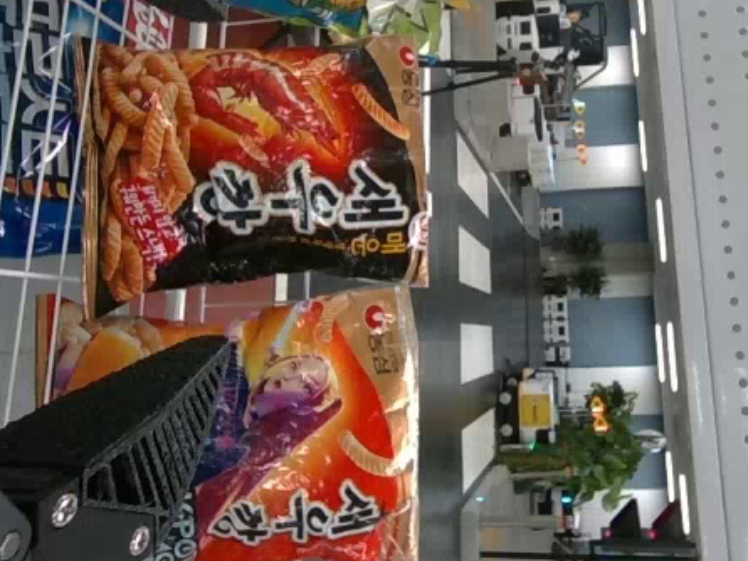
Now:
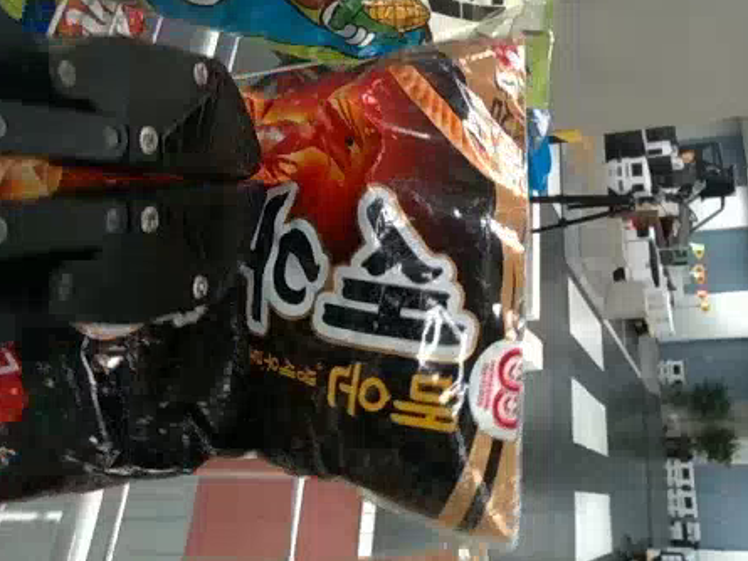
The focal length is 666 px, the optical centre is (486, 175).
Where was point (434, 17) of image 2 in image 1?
[369, 0]
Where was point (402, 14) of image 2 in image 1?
[350, 0]
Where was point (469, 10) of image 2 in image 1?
out of view
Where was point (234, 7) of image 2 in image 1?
out of view
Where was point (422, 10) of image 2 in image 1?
out of view
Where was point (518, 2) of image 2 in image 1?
out of view
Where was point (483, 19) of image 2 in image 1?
out of view
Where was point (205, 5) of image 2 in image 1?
out of view
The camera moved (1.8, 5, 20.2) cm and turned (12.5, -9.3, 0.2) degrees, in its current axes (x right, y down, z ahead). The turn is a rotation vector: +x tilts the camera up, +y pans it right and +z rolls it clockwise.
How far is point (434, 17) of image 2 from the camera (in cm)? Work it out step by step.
In image 1: (369, 0)
Lens distortion: small
With the camera's turn undone = (369, 0) rotated by (-12.5, 9.3, -0.2) degrees = (480, 151)
Shift in y = 151 − 17 = 134 px
Pixels from centre = 151 − 175 = -24 px
Depth = (focal length × move down − pixels from centre × move ahead) ÷ shift = (666 × 5 − (-24) × 20.2) ÷ 134 = (3330 − (-484.8)) ÷ 134 = 3814.8 ÷ 134 = 28.5 cm
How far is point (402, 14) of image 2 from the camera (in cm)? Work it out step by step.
In image 1: (350, 0)
Lens distortion: small
With the camera's turn undone = (350, 0) rotated by (-12.5, 9.3, -0.2) degrees = (463, 152)
Shift in y = 152 − 14 = 138 px
Pixels from centre = 152 − 175 = -23 px
Depth = (focal length × move down − pixels from centre × move ahead) ÷ shift = (666 × 5 − (-23) × 20.2) ÷ 138 = (3330 − (-464.6)) ÷ 138 = 3794.6 ÷ 138 = 27.5 cm
